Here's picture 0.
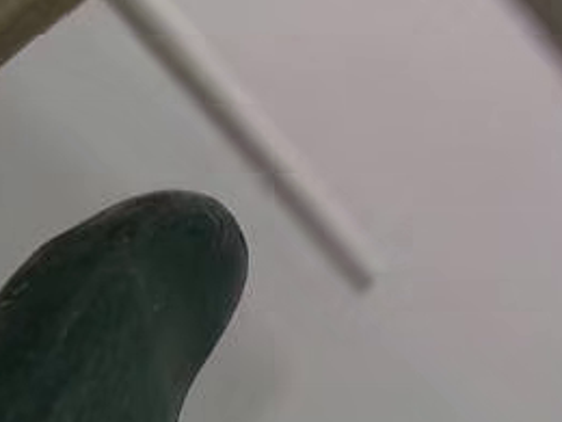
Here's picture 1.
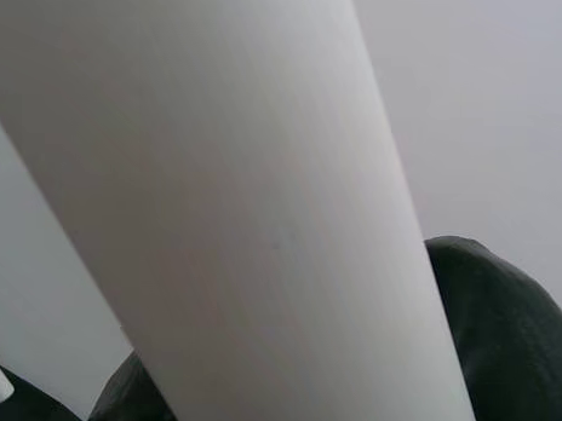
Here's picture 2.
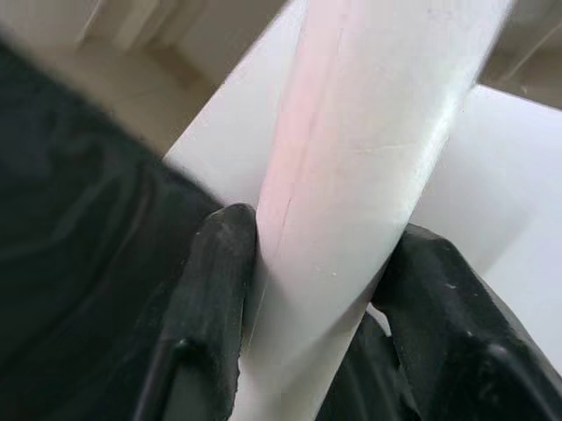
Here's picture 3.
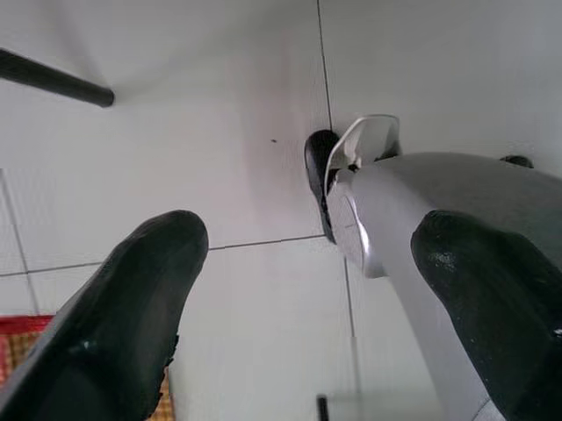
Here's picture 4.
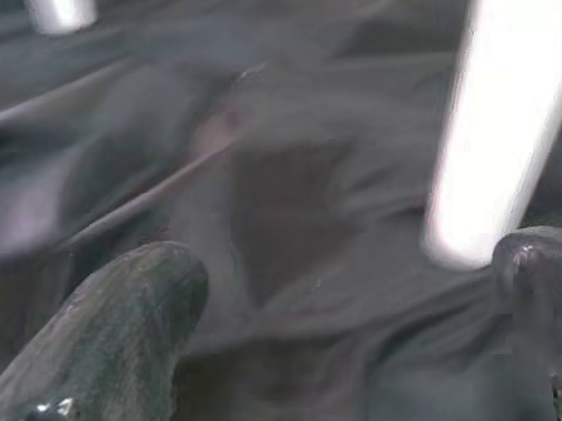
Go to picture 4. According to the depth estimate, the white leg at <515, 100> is 5 inches from the camera.
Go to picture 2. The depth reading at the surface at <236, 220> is 3 inches.
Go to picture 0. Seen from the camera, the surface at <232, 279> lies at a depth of 4 inches.
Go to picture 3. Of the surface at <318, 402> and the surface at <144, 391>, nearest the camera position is the surface at <144, 391>.
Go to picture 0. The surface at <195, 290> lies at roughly 4 inches from the camera.
